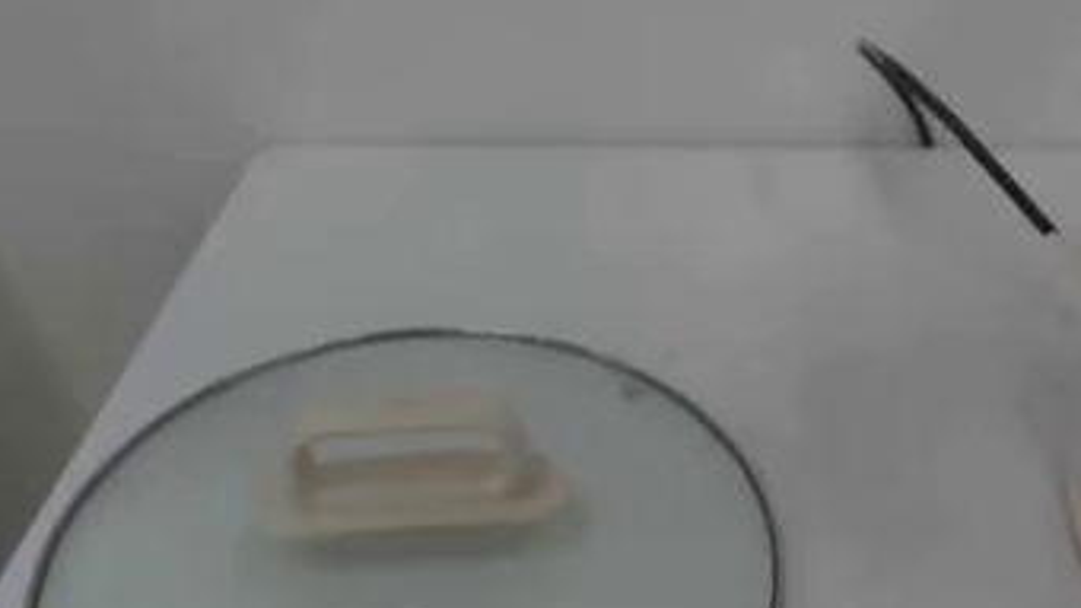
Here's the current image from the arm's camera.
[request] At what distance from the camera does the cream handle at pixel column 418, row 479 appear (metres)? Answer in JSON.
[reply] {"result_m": 0.382}
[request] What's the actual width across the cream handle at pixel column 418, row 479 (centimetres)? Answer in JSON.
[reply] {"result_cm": 4.5}
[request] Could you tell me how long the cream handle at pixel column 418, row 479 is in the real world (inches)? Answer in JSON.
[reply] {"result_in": 3.7}
